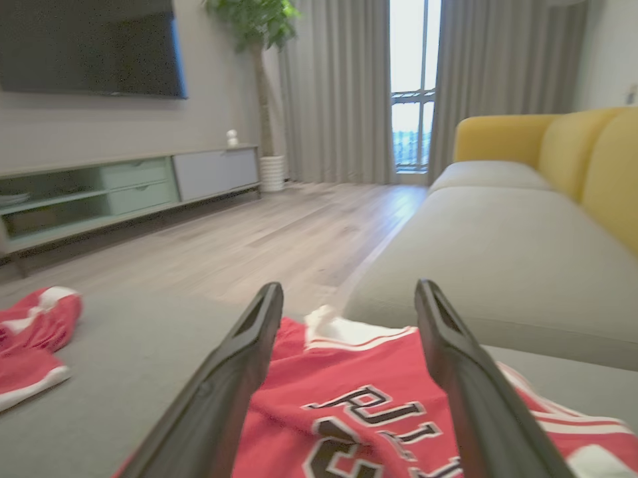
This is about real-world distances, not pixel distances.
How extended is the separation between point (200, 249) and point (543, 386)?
1852 mm

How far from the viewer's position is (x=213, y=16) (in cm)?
301.5

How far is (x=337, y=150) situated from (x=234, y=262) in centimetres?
257.9

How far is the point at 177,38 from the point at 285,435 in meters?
3.08

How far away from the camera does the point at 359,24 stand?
135.41 inches

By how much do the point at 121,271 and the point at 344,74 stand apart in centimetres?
302.7

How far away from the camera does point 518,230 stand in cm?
75.6

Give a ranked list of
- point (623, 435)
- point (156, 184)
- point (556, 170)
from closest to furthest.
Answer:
point (623, 435) → point (556, 170) → point (156, 184)

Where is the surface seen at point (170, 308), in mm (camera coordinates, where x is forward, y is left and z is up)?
(489, 217, -102)

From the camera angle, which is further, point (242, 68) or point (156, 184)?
point (242, 68)

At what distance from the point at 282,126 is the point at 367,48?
1.25 metres

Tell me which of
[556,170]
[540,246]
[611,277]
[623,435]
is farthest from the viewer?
[556,170]

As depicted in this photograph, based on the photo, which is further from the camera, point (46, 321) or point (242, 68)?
point (242, 68)

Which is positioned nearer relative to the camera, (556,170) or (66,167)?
(556,170)

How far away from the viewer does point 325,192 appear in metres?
3.35

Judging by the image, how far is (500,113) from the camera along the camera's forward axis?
3.06 m

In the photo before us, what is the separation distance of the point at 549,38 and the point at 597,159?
2.39m

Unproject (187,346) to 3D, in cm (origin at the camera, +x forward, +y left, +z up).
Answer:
(38.3, 15.2, -12.5)

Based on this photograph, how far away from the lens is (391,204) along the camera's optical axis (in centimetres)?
272.5

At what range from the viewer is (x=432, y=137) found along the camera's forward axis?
3406mm

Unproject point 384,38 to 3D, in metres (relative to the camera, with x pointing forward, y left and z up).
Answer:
(3.372, -0.661, 2.006)

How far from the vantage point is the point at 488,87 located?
305.9 cm

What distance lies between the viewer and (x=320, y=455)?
0.23 metres
